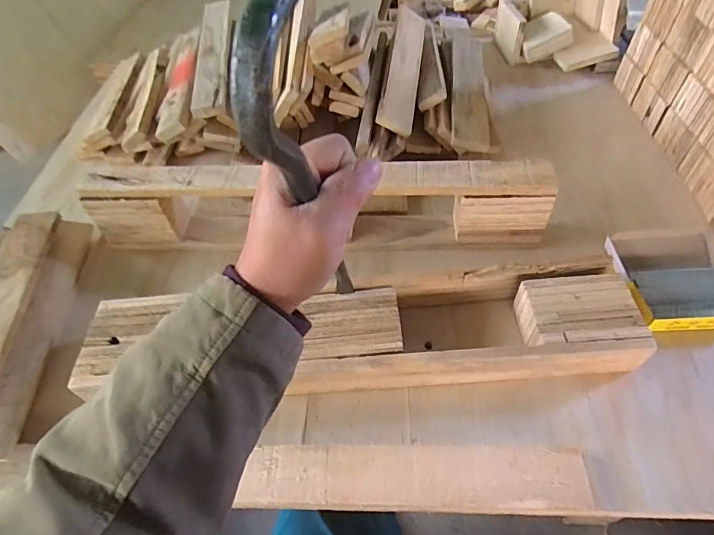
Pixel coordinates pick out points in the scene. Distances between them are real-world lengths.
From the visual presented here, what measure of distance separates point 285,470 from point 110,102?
82.7cm

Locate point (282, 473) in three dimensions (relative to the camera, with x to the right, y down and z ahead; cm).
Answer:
(-7.9, 21.8, 46.9)

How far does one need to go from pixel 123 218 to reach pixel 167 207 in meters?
0.076

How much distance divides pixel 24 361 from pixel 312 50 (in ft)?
1.926

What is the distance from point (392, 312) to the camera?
0.529m

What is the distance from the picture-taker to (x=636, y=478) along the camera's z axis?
0.461m

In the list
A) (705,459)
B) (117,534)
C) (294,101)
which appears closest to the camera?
(117,534)

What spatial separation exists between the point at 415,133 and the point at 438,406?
0.444 meters

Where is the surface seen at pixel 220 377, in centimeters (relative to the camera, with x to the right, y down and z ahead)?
(-8.2, 6.5, 26.4)

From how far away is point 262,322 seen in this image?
27.0 cm

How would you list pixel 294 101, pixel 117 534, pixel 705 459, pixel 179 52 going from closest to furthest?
pixel 117 534 → pixel 705 459 → pixel 294 101 → pixel 179 52

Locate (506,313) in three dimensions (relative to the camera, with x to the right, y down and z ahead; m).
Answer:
(0.196, 0.060, 0.583)

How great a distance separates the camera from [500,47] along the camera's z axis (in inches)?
38.40

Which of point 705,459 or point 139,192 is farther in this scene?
point 139,192

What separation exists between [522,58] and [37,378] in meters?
1.021

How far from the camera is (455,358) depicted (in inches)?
19.29

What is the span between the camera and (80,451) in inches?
9.93

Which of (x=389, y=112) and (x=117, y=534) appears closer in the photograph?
(x=117, y=534)

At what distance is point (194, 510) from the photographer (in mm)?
269

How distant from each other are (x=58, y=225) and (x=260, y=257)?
0.549 m

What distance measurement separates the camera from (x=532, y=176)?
1.861ft

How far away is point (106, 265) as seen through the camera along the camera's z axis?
700 millimetres

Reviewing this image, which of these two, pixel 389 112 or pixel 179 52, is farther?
pixel 179 52
